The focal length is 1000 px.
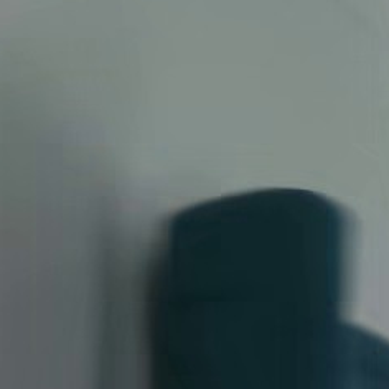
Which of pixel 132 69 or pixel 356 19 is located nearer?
pixel 132 69

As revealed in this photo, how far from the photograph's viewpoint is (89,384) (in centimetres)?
20.3

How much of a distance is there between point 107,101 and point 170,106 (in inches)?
1.05

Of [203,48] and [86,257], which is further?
[203,48]

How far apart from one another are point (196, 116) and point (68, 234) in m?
0.073

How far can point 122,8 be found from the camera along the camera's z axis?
0.859ft

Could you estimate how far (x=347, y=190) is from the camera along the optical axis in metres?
0.334

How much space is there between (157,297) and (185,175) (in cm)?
4.0

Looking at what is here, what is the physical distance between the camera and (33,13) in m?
0.230

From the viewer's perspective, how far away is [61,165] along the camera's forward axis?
8.63 inches

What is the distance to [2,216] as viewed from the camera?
199 millimetres

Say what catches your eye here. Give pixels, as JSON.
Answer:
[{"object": "shirt", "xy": [259, 284]}]

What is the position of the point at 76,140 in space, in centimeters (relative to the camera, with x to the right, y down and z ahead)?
(-2.7, -1.2, 22.7)

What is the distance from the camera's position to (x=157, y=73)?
0.264 metres

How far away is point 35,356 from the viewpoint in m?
0.193

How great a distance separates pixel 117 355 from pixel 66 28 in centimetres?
7.9

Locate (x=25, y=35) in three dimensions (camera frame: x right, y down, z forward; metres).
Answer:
(-0.038, -0.036, 0.225)

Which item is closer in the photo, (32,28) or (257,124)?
(32,28)
